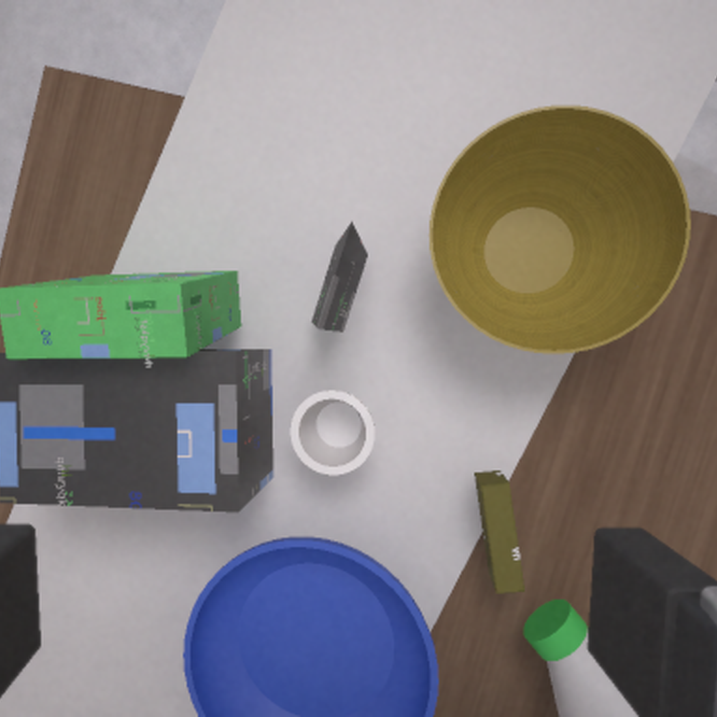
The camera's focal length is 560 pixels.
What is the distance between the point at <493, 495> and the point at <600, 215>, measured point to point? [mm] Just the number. 160
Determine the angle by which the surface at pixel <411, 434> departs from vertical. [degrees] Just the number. 90
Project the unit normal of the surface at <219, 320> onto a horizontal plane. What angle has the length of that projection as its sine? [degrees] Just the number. 90
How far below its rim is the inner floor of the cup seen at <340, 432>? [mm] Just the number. 29
